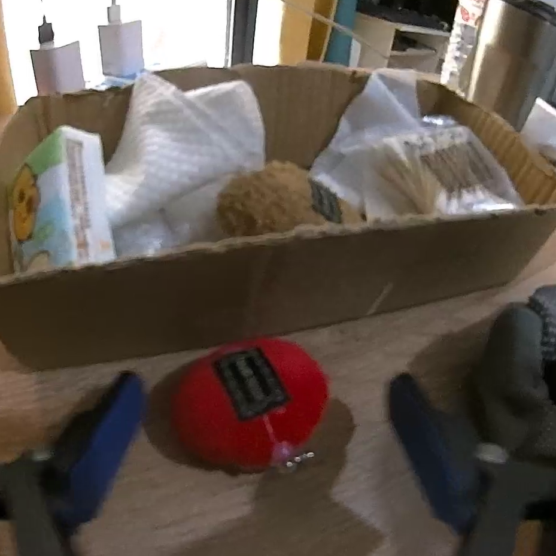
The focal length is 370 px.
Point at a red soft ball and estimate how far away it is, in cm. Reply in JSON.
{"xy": [249, 411], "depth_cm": 10.1}
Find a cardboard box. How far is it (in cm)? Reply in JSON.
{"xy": [204, 290], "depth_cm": 10.3}
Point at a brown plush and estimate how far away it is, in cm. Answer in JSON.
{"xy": [266, 199], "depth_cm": 13.3}
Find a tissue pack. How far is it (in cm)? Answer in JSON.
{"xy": [55, 201], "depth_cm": 10.3}
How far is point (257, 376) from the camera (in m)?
0.109
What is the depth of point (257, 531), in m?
0.101
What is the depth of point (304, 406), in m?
0.106
